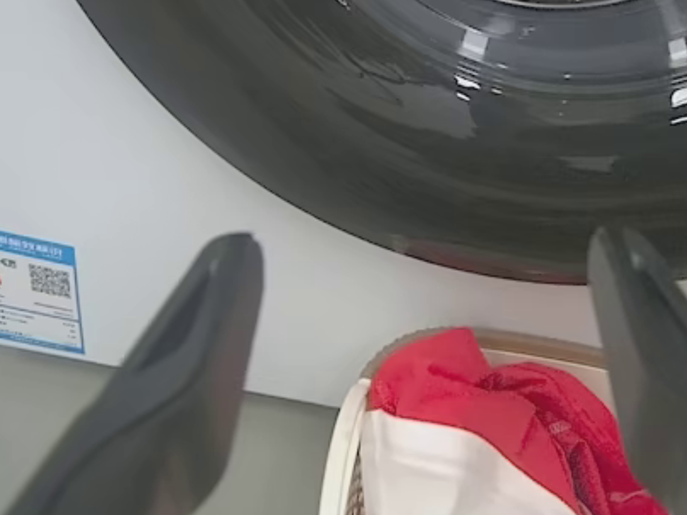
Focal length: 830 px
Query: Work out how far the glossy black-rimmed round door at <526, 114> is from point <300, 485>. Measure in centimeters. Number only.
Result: 29.7
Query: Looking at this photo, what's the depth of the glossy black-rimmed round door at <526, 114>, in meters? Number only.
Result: 0.410
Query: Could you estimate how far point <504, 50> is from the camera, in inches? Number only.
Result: 16.0
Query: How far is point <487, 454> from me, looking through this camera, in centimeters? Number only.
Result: 45.8
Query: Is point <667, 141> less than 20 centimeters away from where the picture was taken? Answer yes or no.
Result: no
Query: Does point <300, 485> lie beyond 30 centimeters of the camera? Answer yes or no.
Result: yes
